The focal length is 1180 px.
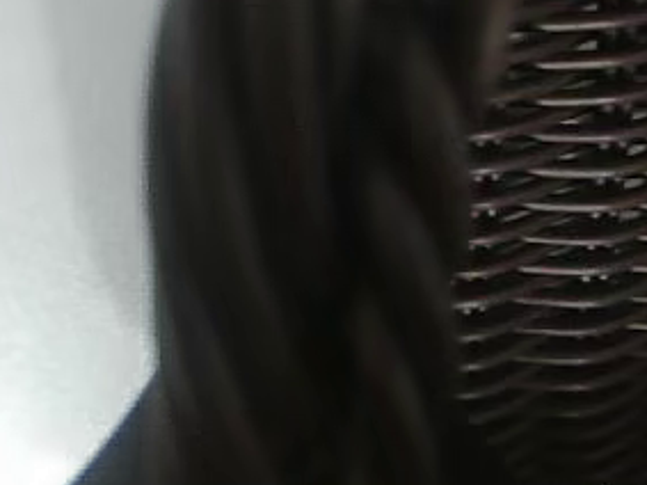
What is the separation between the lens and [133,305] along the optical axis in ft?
0.622

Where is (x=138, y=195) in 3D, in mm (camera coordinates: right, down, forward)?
(-29, -7, 181)

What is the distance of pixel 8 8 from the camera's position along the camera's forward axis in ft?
0.535

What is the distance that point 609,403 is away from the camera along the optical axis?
0.232m

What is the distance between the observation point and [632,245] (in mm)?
223

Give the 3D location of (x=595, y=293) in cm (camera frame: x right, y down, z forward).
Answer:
(5.1, 0.9, 22.4)

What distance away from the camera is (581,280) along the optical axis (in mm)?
223

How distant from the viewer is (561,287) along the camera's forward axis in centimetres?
22.3

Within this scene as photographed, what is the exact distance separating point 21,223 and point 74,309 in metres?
0.017

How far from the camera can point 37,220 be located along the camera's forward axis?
0.585ft

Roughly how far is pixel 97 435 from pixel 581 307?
9.2cm

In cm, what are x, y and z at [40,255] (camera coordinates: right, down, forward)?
(-4.3, 0.2, 18.1)

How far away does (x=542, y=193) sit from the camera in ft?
0.705

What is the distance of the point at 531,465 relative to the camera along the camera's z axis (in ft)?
0.774
